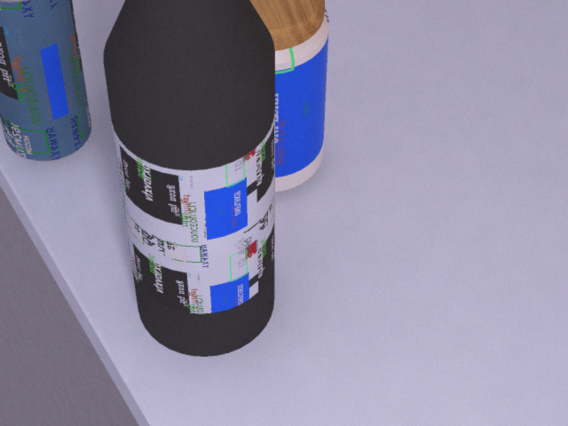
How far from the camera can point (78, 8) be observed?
33.82 inches

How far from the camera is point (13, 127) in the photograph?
2.450 ft

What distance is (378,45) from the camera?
838 mm

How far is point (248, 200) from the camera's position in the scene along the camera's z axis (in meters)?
0.596

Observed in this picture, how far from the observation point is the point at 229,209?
0.592m

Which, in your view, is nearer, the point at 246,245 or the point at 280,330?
the point at 246,245

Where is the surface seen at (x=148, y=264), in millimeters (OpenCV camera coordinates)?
(-68, 26, 633)

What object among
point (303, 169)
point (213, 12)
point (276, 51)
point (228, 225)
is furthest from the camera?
point (303, 169)

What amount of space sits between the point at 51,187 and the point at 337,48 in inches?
8.38

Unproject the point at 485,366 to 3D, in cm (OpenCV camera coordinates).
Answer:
(10.8, 8.2, 67.8)

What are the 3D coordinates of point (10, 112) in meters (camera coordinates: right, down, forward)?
(-0.159, -0.059, 0.737)

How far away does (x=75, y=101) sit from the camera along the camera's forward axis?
0.743 metres

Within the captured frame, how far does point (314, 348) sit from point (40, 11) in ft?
0.764

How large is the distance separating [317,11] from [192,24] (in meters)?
0.159

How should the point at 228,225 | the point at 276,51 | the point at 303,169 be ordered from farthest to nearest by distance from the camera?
the point at 303,169 > the point at 276,51 > the point at 228,225

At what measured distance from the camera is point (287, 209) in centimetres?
74.7

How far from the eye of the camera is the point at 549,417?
658mm

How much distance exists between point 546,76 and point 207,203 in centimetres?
32.4

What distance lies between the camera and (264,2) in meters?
0.669

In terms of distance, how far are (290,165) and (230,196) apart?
0.152 metres

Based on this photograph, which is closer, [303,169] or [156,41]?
[156,41]

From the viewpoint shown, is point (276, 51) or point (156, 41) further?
point (276, 51)

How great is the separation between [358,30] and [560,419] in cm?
31.1
